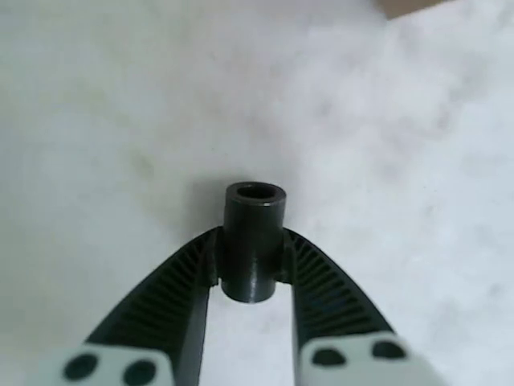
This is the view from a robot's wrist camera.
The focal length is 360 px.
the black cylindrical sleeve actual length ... 4 centimeters.
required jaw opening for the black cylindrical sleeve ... 2 centimeters.
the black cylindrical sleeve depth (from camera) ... 11 centimeters.
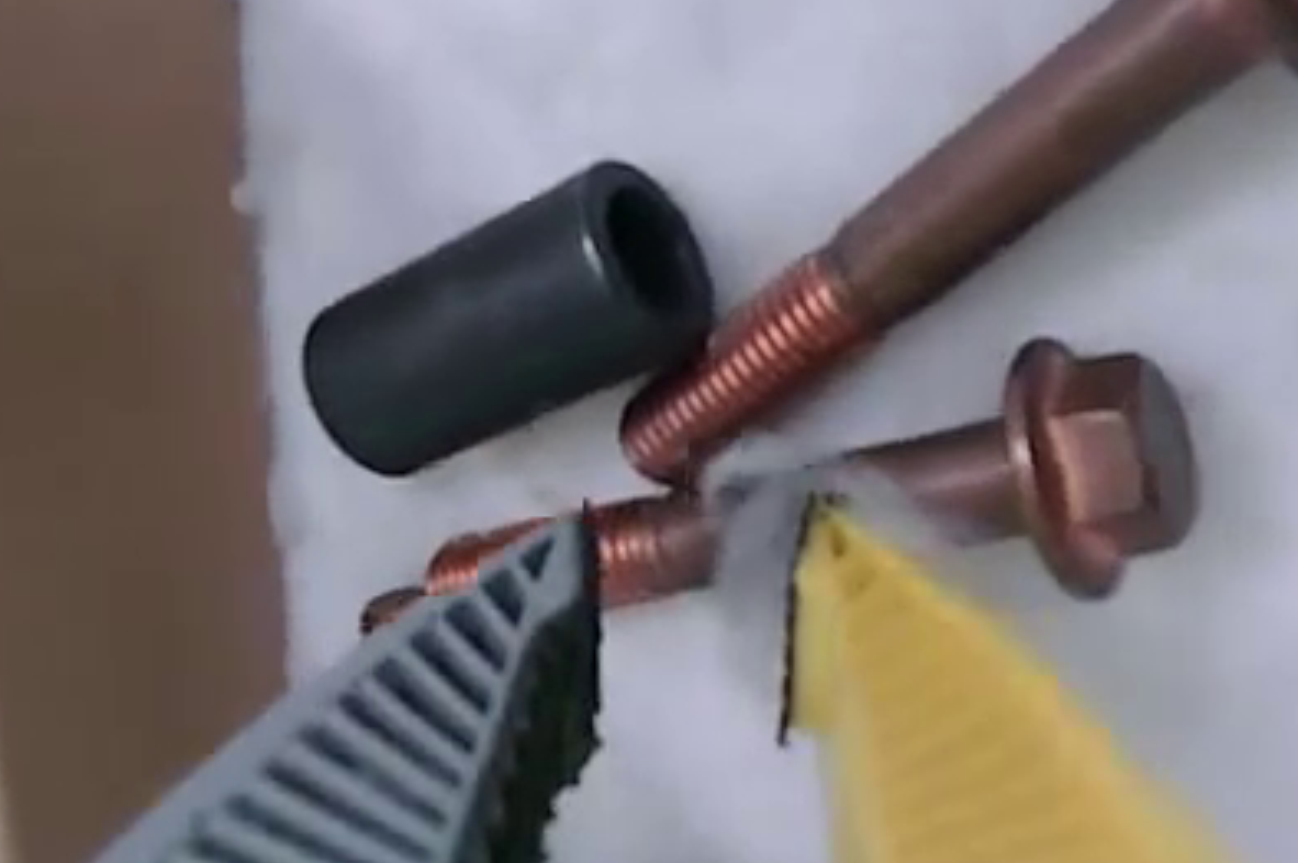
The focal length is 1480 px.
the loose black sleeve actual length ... 4 centimeters.
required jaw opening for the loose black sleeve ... 2 centimeters.
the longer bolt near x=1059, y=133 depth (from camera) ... 11 centimeters.
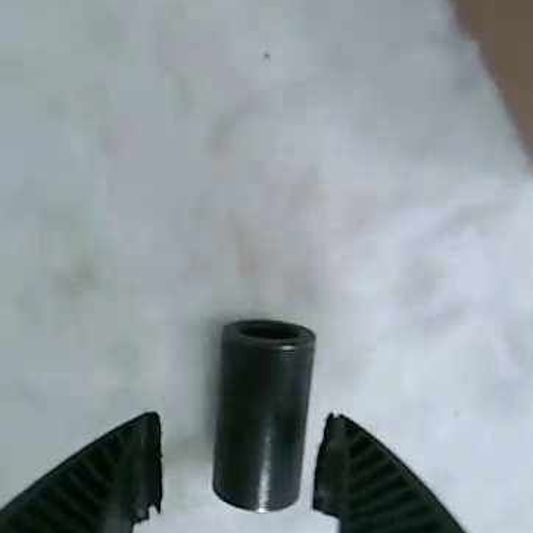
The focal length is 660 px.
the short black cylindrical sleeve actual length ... 4 centimeters.
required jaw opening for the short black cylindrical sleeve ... 2 centimeters.
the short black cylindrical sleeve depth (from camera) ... 12 centimeters.
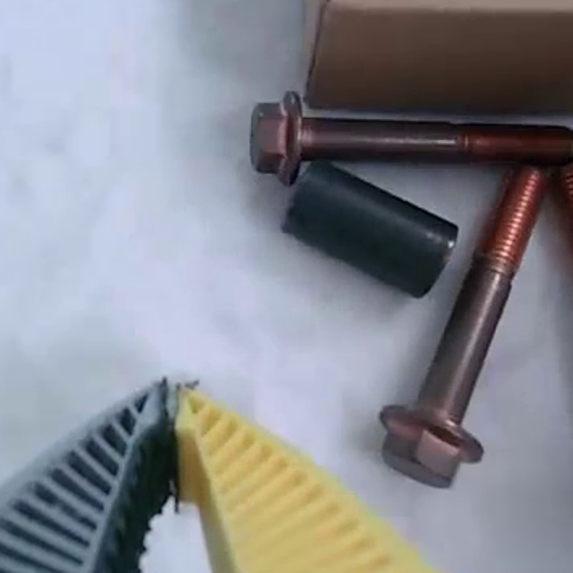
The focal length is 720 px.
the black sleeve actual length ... 3 centimeters.
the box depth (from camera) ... 15 centimeters.
